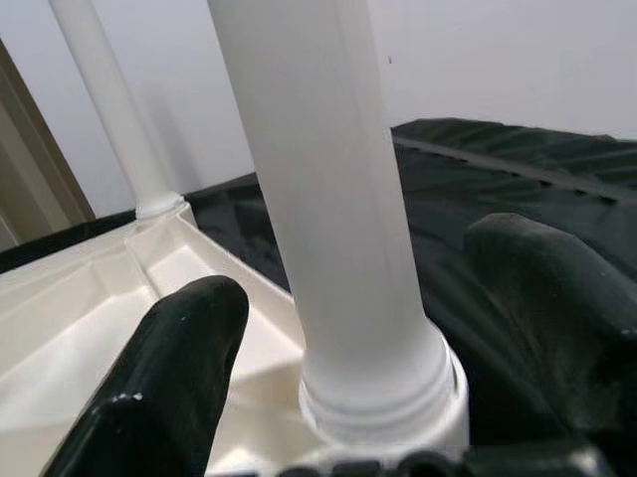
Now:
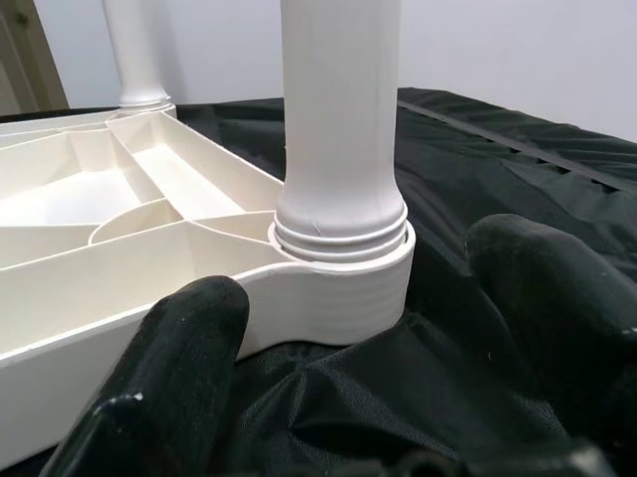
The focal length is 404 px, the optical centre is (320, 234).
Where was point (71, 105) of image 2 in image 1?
[96, 214]
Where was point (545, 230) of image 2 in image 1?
on the gripper
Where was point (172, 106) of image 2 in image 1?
[186, 205]
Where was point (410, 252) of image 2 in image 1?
[465, 407]
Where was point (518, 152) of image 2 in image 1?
[550, 185]
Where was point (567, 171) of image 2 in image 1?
[613, 201]
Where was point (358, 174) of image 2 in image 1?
[385, 344]
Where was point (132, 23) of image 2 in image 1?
[136, 139]
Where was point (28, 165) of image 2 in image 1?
[58, 308]
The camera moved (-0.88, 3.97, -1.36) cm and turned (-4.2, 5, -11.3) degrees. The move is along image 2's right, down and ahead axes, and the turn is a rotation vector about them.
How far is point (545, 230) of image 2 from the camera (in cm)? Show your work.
In image 1: it moves with the camera, so can't triangulate
Depth by eye ≈ 8.1 cm
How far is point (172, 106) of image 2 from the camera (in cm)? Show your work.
In image 1: (186, 205)
Lens distortion: small
Corrected for the turn = (186, 205) rotated by (4.2, -5, 11.3) degrees = (156, 143)
Disparity in y = 143 - 106 = 37 px
Pixels from centre = 143 - 234 = -91 px
Depth = (focal length · move down - pixels from centre · move ahead) / disparity = (404 · 3.97 - (-91) · (-1.36)) / 37 = (1603.88 - 123.76) / 37 = 1480.12 / 37 = 40.0 cm
